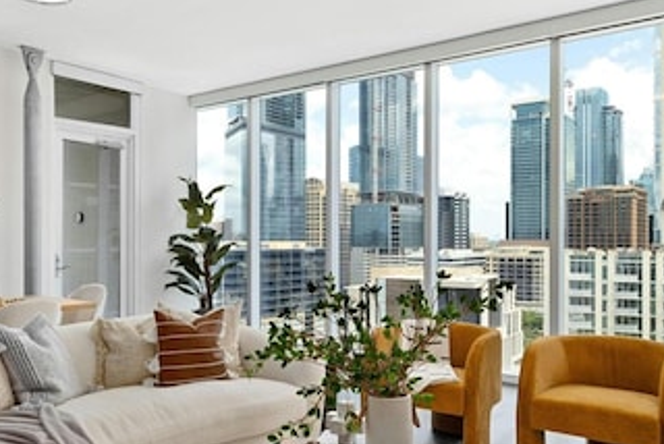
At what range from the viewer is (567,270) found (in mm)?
4845

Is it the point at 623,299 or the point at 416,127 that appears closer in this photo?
the point at 623,299

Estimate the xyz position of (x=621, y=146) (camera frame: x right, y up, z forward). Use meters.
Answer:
(2.04, 0.52, 4.76)

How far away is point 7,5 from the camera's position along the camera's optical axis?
4.41m

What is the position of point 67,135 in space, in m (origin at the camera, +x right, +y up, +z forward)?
(-2.48, 0.79, 5.87)

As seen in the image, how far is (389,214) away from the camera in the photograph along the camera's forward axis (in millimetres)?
5782

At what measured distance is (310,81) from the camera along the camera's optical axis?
6.14 metres

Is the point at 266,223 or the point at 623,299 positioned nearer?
the point at 623,299

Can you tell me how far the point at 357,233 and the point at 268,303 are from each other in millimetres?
1361

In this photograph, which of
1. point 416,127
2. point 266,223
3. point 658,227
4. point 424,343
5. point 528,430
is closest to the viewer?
point 424,343

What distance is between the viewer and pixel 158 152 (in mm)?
6682

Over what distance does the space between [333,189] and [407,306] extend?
13.9ft

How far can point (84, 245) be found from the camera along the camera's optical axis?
602 cm

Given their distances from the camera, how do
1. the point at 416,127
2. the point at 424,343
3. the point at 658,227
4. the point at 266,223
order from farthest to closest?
the point at 266,223 → the point at 416,127 → the point at 658,227 → the point at 424,343

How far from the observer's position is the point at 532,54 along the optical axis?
5.13 meters

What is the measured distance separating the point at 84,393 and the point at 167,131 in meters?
4.36

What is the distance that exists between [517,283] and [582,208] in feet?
2.41

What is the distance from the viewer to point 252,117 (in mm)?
6761

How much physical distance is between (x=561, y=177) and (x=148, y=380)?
3.38m

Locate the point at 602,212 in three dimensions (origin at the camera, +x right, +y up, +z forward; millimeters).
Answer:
(1921, 51, 4753)

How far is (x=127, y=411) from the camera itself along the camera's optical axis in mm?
2483

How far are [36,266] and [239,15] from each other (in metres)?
2.61

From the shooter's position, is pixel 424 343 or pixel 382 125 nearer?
pixel 424 343
